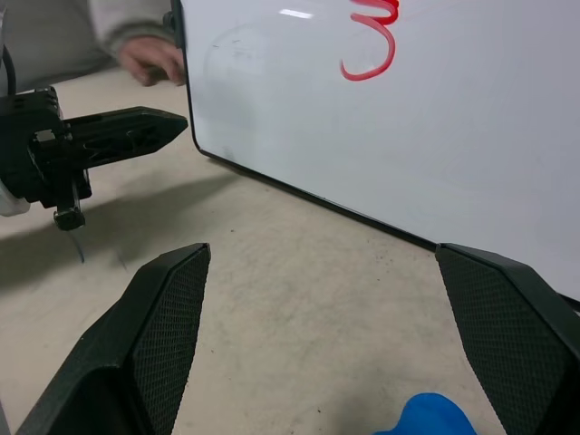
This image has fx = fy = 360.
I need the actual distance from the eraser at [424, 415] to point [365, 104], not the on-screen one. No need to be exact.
About 0.14 meters.
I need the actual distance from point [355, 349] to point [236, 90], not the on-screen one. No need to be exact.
About 0.18 meters.
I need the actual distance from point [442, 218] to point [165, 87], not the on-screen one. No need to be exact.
About 0.42 meters.
